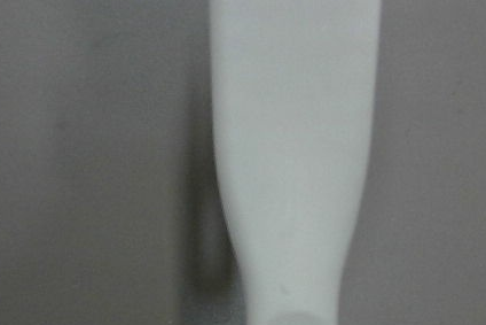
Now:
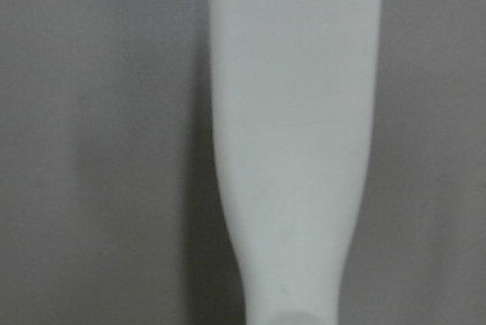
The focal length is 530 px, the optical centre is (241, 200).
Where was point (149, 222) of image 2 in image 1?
[163, 157]
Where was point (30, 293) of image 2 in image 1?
[58, 225]
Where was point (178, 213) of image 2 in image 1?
[188, 147]
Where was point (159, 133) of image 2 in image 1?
[169, 76]
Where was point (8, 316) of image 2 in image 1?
[40, 247]
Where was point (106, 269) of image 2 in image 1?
[126, 201]
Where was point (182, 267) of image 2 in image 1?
[194, 196]
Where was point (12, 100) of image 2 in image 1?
[33, 50]
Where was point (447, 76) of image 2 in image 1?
[424, 15]
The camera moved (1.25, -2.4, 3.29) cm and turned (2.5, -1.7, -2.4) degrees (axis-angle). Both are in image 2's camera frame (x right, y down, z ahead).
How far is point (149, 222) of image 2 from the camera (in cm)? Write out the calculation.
In image 1: (163, 157)
Lens distortion: small
Without the rotation = (163, 157) rotated by (-2.5, 1.7, 2.4) degrees = (181, 177)
Shift in y = 177 - 222 = -45 px
Pixels from centre = 177 - 200 = -23 px
Depth = (focal length * move down - pixels from centre * move ahead) / shift = (530 * (-2.4) - (-23) * 3.29) / (-45) = (-1272 - (-75.67)) / (-45) = -1196.33 / (-45) = 26.6 cm
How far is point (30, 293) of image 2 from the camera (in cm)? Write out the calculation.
In image 1: (58, 225)
Lens distortion: small
Without the rotation = (58, 225) rotated by (-2.5, 1.7, 2.4) degrees = (74, 241)
Shift in y = 241 - 293 = -52 px
Pixels from centre = 241 - 200 = 41 px
Depth = (focal length * move down - pixels from centre * move ahead) / shift = (530 * (-2.4) - 41 * 3.29) / (-52) = (-1272 - 134.89) / (-52) = -1406.89 / (-52) = 27.1 cm
